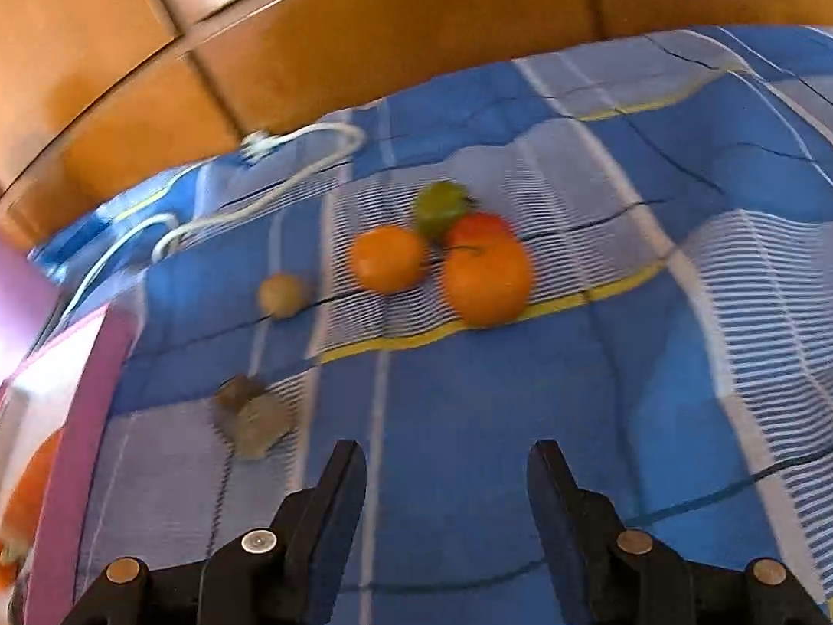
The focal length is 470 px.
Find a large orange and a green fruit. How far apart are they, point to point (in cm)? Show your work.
Large orange: pixel (389, 259), depth ≈ 22.3 cm
Green fruit: pixel (440, 204), depth ≈ 23.4 cm
Offset in the image plane ≈ 3.9 cm
Depth offset = 23.4 − 22.3 = 1.1 cm
Distance = √(offset in the image plane² + depth offset²) = √(3.9² + 1.1²) = 4.1 cm
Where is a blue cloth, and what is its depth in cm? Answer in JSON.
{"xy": [793, 328], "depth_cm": 13.5}
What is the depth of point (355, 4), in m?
0.362
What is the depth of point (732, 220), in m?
0.166
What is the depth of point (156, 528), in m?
0.178
